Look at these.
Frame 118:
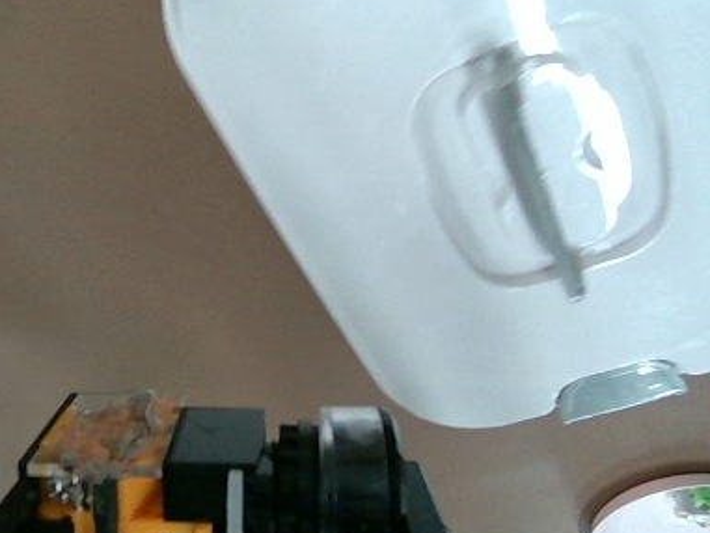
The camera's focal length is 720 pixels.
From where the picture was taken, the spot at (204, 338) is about 591 mm away.
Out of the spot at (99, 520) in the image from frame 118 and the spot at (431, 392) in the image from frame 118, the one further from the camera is the spot at (431, 392) in the image from frame 118.
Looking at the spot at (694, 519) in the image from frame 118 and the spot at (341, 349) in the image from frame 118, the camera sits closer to the spot at (341, 349) in the image from frame 118.
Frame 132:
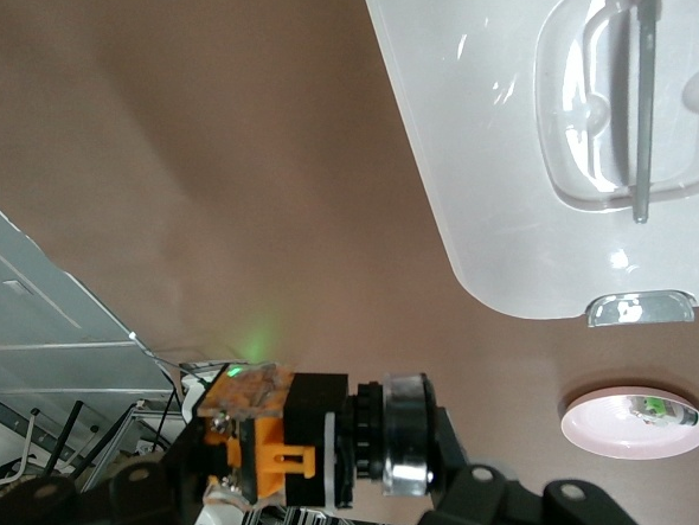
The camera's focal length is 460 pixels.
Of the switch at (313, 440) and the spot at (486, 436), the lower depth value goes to the switch at (313, 440).
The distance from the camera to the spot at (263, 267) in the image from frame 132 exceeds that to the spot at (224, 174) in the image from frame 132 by 95 mm.
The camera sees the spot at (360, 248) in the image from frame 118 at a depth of 344 mm.
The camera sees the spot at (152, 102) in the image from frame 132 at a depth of 473 mm.
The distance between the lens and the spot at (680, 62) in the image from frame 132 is 210 mm.
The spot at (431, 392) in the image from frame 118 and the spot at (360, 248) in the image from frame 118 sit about 107 mm from each other.
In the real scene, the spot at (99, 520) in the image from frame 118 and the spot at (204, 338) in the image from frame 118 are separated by 480 mm, point to point.
